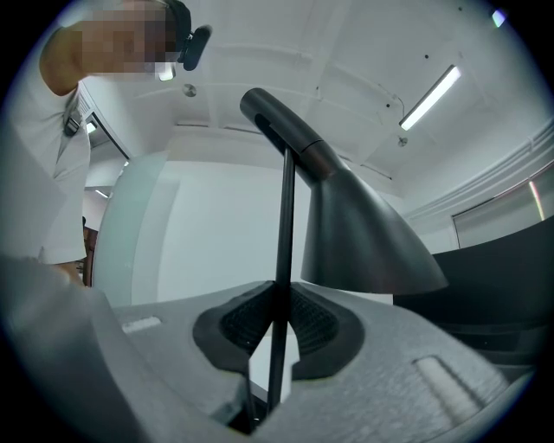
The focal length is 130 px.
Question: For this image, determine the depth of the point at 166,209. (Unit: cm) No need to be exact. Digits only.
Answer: 137

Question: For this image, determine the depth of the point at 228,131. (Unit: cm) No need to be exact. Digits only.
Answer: 210

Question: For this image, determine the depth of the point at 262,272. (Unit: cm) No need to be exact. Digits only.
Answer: 136

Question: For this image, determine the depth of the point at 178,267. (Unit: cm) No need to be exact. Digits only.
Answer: 121

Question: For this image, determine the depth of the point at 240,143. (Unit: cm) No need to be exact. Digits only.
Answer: 210

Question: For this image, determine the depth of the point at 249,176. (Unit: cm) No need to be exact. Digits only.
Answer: 170

